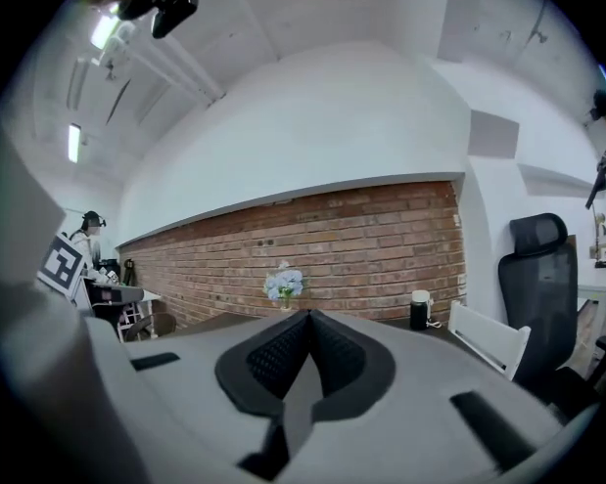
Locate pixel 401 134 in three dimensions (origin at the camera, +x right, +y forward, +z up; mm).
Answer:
(486, 541, 532)

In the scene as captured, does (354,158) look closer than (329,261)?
Yes

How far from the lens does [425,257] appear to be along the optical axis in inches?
23.60

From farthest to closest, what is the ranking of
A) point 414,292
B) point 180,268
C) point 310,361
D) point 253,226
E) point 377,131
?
point 180,268 > point 253,226 > point 377,131 > point 414,292 > point 310,361

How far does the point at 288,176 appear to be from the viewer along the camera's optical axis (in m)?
0.708

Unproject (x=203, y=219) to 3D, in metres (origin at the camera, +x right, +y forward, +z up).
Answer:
(-0.818, 1.080, 0.179)

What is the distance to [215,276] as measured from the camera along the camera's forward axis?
3.212ft

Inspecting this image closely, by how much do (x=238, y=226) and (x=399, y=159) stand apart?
100.3 cm

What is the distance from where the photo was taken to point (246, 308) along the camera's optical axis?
0.874m

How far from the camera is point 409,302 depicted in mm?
603

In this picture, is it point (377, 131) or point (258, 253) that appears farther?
point (258, 253)

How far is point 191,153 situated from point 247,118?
667 millimetres

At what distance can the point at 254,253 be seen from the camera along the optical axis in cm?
89.1

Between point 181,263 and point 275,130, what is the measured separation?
1334mm

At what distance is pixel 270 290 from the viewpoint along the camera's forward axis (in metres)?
0.531

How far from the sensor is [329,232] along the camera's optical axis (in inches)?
29.95

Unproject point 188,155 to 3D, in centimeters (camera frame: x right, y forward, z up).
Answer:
(-109.9, 108.7, 80.6)

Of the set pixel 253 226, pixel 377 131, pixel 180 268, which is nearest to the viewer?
pixel 377 131

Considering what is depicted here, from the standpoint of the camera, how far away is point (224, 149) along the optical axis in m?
0.901

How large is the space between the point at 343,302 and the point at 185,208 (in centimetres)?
128.7

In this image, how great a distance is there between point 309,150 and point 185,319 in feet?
5.473

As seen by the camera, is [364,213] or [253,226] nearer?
[364,213]

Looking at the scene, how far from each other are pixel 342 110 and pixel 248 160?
63.1 centimetres
